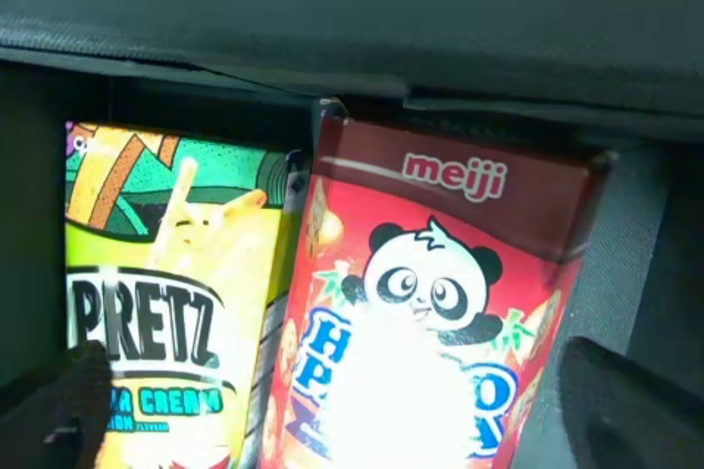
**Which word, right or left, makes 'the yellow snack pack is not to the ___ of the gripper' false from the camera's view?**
Left

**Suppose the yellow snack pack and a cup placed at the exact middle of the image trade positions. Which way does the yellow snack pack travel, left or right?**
Right

